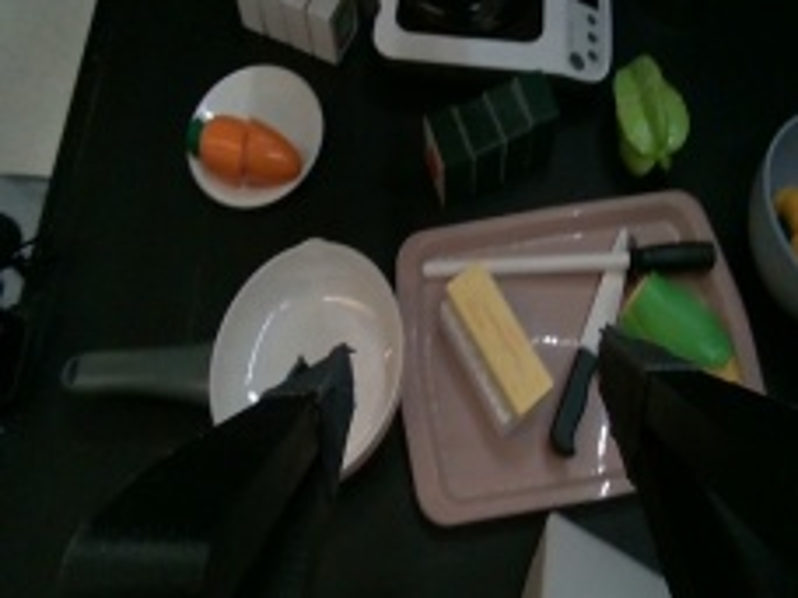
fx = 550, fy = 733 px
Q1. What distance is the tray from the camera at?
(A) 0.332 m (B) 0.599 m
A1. A

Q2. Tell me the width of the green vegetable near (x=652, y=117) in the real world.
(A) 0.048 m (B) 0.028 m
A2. A

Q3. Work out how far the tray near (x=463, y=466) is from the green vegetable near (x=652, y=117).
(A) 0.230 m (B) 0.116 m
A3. A

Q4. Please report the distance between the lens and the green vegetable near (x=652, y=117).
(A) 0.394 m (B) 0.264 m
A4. A

